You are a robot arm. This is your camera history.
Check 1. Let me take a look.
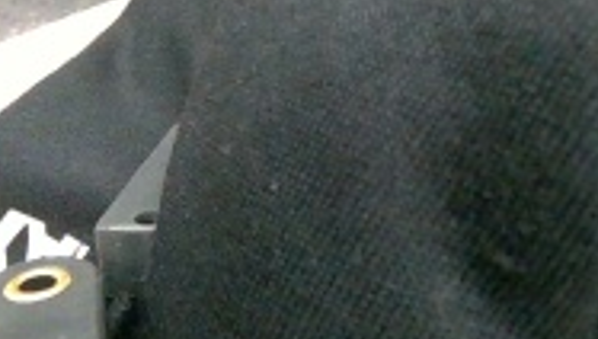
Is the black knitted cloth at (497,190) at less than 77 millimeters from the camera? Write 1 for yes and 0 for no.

1

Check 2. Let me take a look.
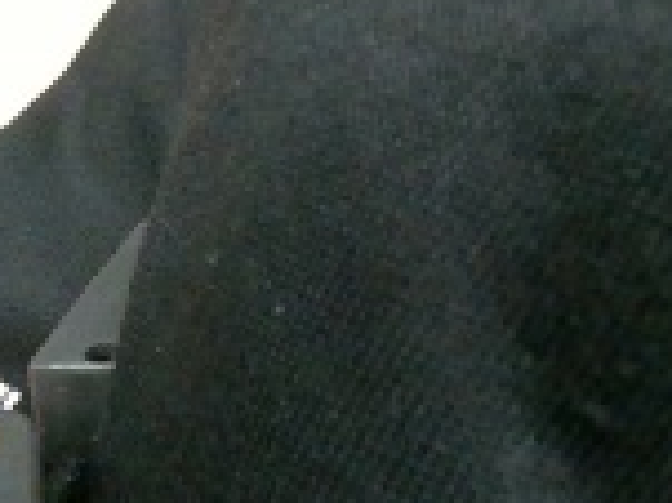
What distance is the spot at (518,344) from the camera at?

60 millimeters

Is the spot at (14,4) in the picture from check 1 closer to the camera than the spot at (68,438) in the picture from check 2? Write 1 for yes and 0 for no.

0

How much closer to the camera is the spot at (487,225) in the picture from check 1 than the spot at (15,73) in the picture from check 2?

218 millimeters

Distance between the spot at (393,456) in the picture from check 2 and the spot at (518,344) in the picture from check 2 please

11 millimeters

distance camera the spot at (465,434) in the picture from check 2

60 millimeters

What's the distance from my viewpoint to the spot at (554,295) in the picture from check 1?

57 millimeters

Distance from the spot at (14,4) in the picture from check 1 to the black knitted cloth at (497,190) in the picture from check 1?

1442 millimeters

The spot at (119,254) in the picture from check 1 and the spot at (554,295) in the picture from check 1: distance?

50 millimeters

